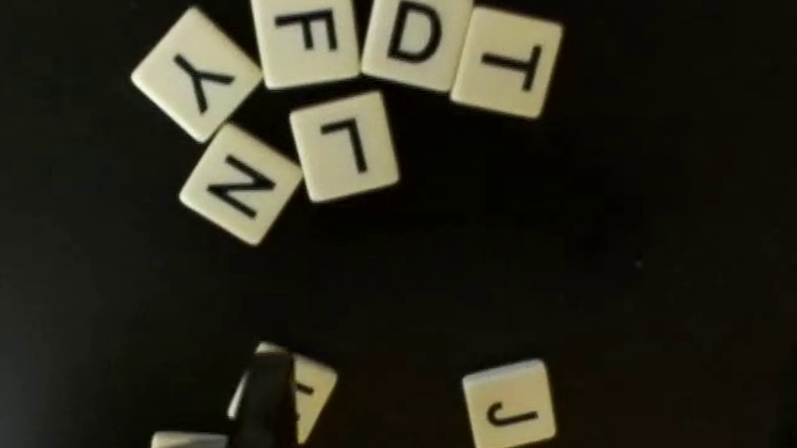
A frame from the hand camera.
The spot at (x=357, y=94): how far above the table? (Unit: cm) Approximately 0.0 cm
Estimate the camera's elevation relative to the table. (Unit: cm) Approximately 18.3 cm
